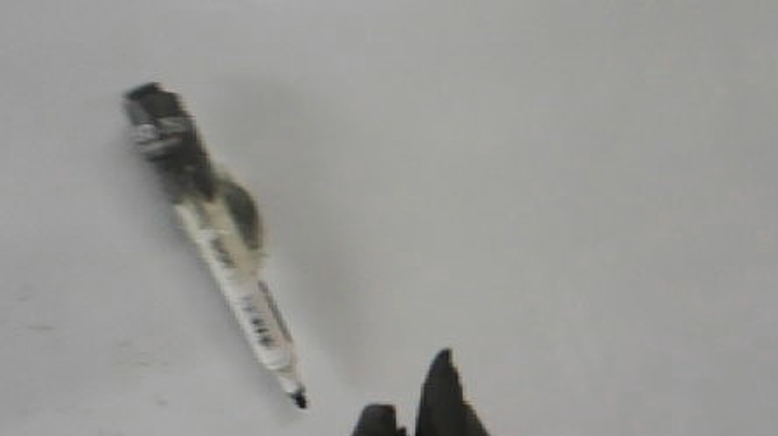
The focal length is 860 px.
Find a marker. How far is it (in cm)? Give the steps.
Location: (216, 210)
Edges: (143, 85), (293, 346)
Apparent span = √((293 − 143)² + (346 − 85)²) = 301 px
Actual span ≈ 11.2 cm
Depth = focal length × actual span / apparent span = 860 × 11.2 / 301 = 32.0 cm
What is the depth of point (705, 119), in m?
0.373
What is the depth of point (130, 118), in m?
0.299
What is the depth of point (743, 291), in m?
0.400
